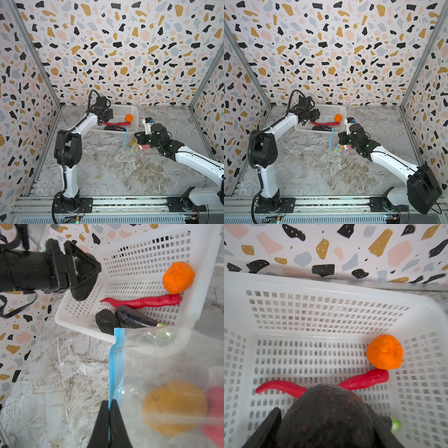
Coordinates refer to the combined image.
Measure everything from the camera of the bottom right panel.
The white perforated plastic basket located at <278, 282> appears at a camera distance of 15.2 cm.
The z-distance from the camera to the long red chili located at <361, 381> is 23.4 cm.
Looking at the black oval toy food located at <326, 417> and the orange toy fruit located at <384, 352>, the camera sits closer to the black oval toy food.
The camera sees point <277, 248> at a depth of 23.9 cm.
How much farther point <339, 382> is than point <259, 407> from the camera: 5.3 cm.
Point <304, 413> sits 6.1 cm from the camera.
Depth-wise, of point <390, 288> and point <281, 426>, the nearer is point <281, 426>.
